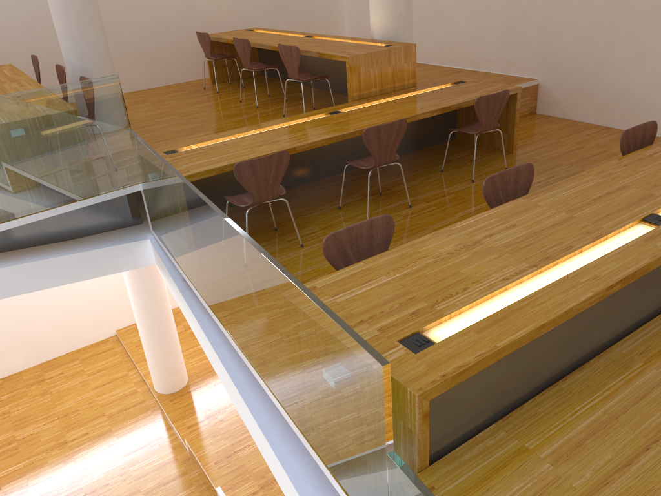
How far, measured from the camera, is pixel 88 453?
643cm

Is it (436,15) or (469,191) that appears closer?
(469,191)

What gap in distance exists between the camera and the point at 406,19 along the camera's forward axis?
5576mm

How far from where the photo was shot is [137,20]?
23.6ft

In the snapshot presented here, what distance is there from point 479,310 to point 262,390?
4.65 feet

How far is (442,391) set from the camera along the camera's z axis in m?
1.72

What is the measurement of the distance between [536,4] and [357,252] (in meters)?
4.82

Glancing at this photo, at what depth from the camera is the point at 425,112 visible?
450 centimetres

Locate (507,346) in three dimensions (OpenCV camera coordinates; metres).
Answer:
(0.57, 0.32, 1.84)

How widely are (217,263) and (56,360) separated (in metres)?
6.36

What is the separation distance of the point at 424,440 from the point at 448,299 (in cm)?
54

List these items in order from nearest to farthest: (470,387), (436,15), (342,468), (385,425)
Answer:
(385,425)
(470,387)
(342,468)
(436,15)

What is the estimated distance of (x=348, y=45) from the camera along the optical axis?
5430 mm

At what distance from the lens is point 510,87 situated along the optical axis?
5.03 metres

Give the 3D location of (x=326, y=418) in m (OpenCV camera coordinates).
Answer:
(-0.01, 0.61, 2.04)

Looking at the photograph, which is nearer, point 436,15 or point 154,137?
point 154,137

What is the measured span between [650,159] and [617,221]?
92 centimetres

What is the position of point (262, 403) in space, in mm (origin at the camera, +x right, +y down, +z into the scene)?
(-349, 799, 2934)

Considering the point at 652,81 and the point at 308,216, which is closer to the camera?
the point at 308,216

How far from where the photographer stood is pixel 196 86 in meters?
7.43

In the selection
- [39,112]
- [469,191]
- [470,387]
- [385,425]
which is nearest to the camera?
[385,425]

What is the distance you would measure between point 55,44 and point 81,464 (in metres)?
4.84

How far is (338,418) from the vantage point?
1.93m
